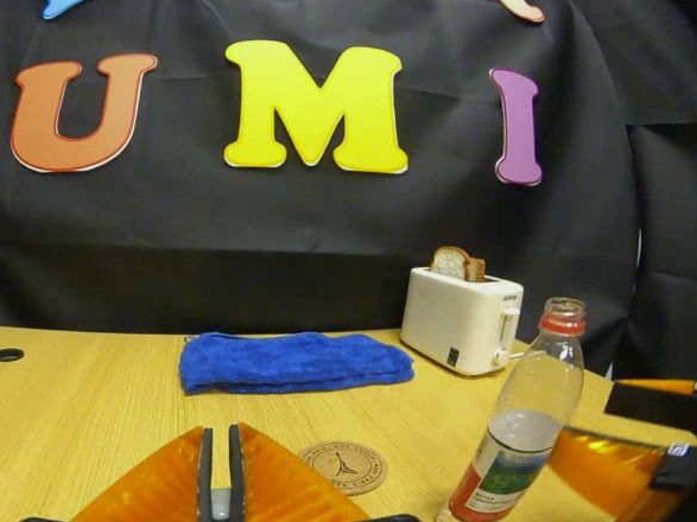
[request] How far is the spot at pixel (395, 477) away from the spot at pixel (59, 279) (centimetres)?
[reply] 64 centimetres.
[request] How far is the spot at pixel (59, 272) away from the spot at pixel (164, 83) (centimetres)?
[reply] 46 centimetres.
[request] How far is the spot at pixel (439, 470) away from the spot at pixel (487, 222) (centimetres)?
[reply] 58 centimetres.
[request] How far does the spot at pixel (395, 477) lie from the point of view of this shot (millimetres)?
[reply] 305 millimetres.
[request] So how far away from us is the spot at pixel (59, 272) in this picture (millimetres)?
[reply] 532 millimetres.
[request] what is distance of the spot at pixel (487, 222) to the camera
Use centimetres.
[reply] 77 centimetres.
